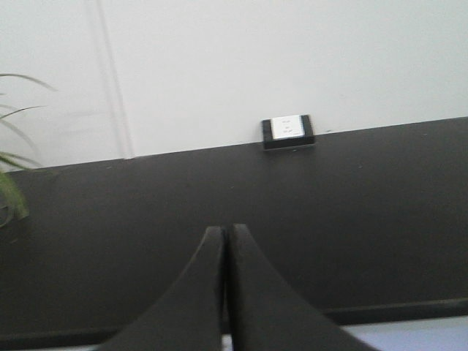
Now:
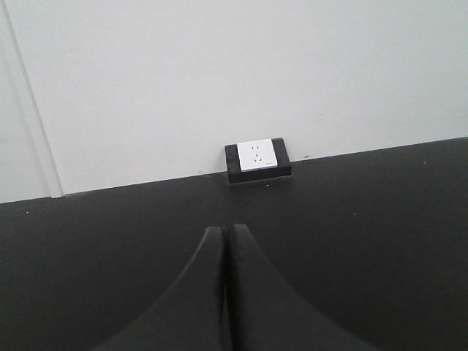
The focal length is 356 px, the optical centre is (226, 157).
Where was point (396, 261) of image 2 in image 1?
[385, 192]
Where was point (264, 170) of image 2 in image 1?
[292, 139]
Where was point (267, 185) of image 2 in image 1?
[294, 150]
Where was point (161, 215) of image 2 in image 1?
[212, 168]
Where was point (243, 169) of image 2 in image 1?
[275, 138]
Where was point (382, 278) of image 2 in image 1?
[372, 200]
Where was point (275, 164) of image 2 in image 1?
[301, 134]
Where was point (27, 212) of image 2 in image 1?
[109, 167]
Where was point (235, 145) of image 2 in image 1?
[269, 120]
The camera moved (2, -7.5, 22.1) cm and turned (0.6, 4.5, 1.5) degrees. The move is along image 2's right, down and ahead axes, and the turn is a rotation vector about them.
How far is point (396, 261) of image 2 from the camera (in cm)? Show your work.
Match in image 1: (385, 192)
Lens distortion: small
Corrected for the turn = (385, 192) rotated by (-0.6, -4.5, -1.5) degrees = (354, 191)
Shift in y = 191 - 261 = -70 px
Pixels from centre = 191 - 157 = 34 px
Depth = (focal length * move down - pixels from centre * move ahead) / shift = (356 * (-7.5) - 34 * 22.1) / (-70) = (-2670 - 751.4) / (-70) = -3421.4 / (-70) = 48.9 cm
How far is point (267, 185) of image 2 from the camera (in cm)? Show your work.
Match in image 1: (294, 150)
Lens distortion: small
Corrected for the turn = (294, 150) rotated by (-0.6, -4.5, -1.5) degrees = (265, 152)
Shift in y = 152 - 185 = -33 px
Pixels from centre = 152 - 157 = -5 px
Depth = (focal length * move down - pixels from centre * move ahead) / shift = (356 * (-7.5) - (-5) * 22.1) / (-33) = (-2670 - (-110.5)) / (-33) = -2559.5 / (-33) = 77.6 cm
